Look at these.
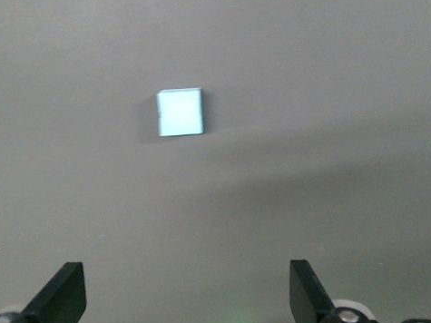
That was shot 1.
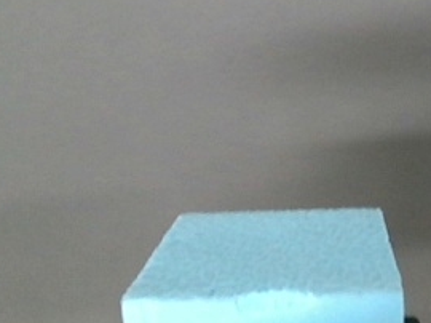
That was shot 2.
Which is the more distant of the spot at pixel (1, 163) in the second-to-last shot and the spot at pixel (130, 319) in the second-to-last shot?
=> The spot at pixel (130, 319) in the second-to-last shot
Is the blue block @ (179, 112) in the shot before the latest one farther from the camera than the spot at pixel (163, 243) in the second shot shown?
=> Yes
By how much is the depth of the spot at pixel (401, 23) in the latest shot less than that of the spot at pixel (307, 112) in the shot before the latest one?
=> 252mm
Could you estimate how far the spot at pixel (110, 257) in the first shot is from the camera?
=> About 620mm
